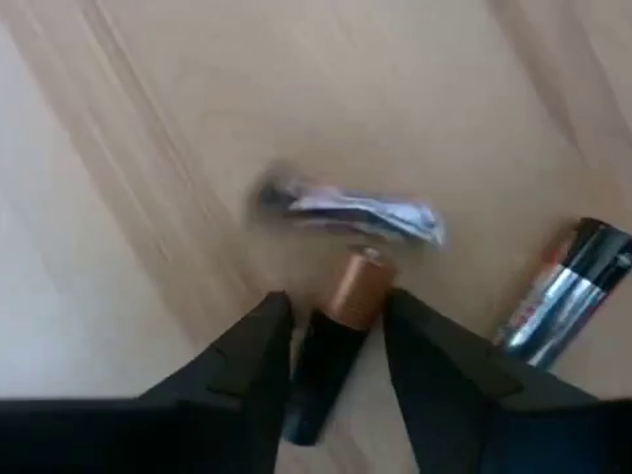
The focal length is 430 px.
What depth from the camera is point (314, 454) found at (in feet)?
0.342

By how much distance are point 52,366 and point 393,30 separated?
0.359ft

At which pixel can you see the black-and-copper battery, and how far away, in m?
[331,345], 0.094 m

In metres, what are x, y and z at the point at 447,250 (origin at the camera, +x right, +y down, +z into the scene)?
(0.029, 0.003, 0.096)

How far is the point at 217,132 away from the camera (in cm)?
9.2

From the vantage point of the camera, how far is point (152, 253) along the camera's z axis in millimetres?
96

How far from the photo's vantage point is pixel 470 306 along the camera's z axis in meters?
0.098

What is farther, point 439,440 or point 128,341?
point 128,341

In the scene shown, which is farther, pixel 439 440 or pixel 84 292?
pixel 84 292

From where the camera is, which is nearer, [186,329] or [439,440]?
[439,440]

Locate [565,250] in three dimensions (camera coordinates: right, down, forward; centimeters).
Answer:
(5.2, 0.3, 9.1)

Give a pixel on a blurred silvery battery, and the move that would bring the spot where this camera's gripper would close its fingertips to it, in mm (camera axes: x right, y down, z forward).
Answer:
(346,216), offset (0, -23, -15)

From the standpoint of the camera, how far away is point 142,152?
0.093 metres

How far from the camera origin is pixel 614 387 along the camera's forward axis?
3.95 inches

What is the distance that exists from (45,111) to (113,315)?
1.89 inches

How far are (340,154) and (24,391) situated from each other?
0.313 feet

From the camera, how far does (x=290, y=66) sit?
0.293 ft

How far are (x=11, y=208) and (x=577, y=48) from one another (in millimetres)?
127

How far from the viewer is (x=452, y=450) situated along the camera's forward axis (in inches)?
2.66
